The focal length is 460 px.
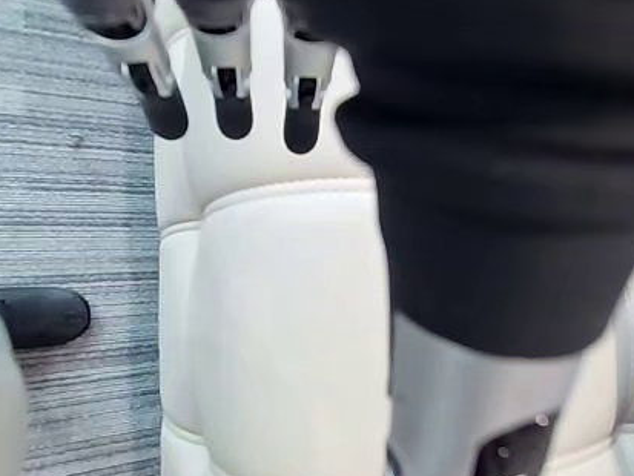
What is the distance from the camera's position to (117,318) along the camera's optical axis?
0.532 m

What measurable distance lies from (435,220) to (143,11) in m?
0.083

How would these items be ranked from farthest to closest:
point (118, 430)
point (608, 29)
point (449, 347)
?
1. point (118, 430)
2. point (449, 347)
3. point (608, 29)

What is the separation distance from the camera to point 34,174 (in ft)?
1.673

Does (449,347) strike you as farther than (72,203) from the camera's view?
No

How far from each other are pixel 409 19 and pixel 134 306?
21.78 inches

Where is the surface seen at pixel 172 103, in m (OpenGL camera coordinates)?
(-0.050, 0.046, -0.157)

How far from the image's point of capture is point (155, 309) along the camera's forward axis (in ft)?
1.805

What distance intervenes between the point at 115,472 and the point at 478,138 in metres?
0.596

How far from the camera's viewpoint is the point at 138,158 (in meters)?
0.557

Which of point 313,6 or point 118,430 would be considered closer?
point 313,6

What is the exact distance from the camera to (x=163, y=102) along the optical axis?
6.11 inches

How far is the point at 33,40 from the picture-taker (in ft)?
1.706

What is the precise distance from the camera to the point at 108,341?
0.526 m

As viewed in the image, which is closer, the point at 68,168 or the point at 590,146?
the point at 590,146

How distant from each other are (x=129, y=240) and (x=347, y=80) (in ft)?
1.269

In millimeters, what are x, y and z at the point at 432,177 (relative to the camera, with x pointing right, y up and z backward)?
(13, 7, -51)

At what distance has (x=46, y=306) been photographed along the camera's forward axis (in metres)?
0.484

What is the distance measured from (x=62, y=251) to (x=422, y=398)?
0.543 metres

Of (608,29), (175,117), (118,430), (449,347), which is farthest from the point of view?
(118,430)

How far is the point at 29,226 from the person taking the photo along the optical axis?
50.3 centimetres

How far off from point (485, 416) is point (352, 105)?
0.043 meters

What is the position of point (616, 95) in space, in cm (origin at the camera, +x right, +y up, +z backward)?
(2.7, 1.3, -4.3)
